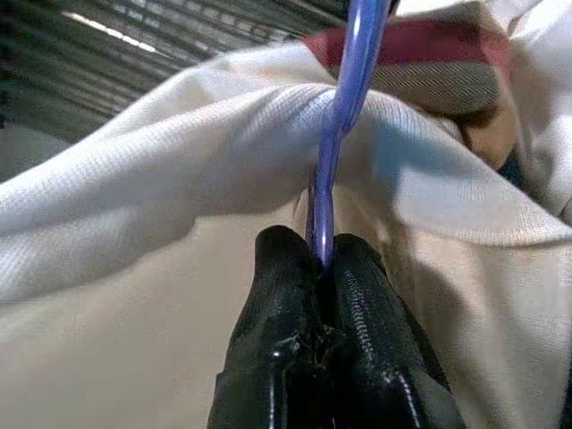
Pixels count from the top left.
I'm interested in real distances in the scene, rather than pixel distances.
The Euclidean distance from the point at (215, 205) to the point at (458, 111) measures 0.081 m.
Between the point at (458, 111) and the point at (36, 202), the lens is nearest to the point at (36, 202).
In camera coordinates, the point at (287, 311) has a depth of 0.062 m.
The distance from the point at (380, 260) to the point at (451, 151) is 0.037 m.
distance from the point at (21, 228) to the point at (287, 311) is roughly 0.061 m
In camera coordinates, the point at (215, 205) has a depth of 0.104 m.
